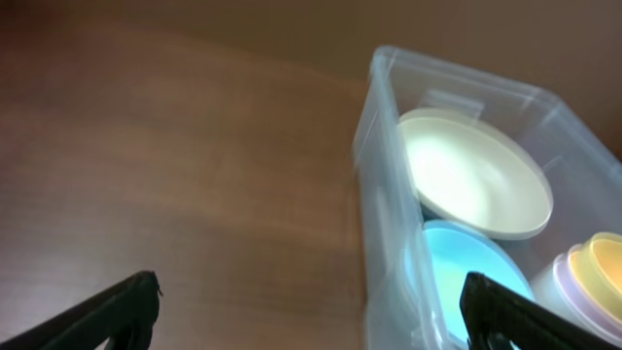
Lateral offset, tool tip to the blue bowl at [465, 252]?
(A) left by 15.3 centimetres
(B) right by 15.3 centimetres
B
Left of the end effector or right of it, where's the yellow cup at [597, 266]?
(A) left
(B) right
B
Right or left: which way to slide the gripper toward the container at [415, 81]?
(A) left
(B) right
B
How much does the wrist need to advance for the fingertips to be even with the container at [415, 81]?
(A) 7.8 centimetres
(B) 17.0 centimetres
(C) 81.3 centimetres
(D) 37.2 centimetres
D
Along the approach vector, what's the offset from the TCP to the blue bowl at [465, 252]?
(A) 9.8 centimetres
(B) 31.3 centimetres
(C) 17.5 centimetres
(D) 5.5 centimetres
C
